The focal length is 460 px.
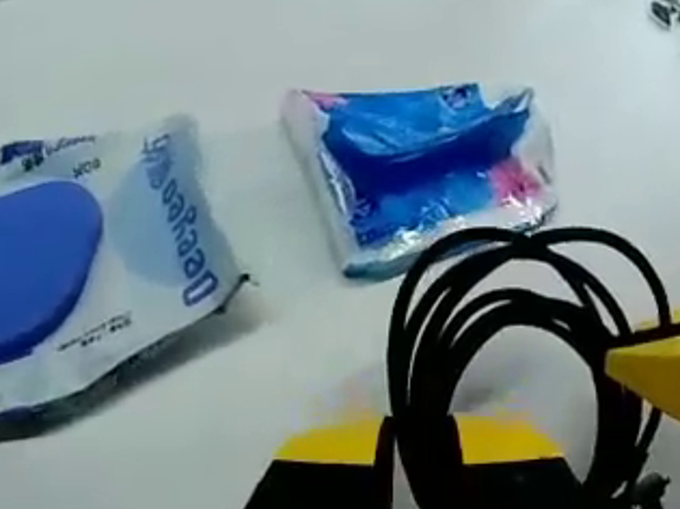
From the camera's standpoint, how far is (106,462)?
5.37 inches

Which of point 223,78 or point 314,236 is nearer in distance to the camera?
point 314,236

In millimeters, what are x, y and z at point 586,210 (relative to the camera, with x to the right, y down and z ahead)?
(152, -26, 253)

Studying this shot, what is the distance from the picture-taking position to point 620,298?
8.69 inches

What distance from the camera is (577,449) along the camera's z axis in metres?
0.171

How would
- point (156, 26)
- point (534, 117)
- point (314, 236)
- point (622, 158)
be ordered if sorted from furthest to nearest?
1. point (622, 158)
2. point (156, 26)
3. point (534, 117)
4. point (314, 236)

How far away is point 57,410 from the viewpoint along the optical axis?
5.44 inches

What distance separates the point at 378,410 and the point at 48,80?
25.5 centimetres

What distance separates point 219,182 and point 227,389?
0.096 m

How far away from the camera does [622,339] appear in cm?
14.2

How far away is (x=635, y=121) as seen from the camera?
0.335m

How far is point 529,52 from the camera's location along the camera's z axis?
0.347 meters

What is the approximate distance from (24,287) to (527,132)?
259 mm

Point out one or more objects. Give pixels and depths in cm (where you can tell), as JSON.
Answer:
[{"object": "blue-and-pink packet", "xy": [426, 169], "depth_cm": 21.7}, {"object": "coiled black cable", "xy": [499, 359]}]

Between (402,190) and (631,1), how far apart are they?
2.355 feet

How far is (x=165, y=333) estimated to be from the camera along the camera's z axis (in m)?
0.149

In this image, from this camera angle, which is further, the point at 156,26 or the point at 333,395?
the point at 156,26

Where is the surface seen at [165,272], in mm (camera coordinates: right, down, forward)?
(-67, 8, 166)
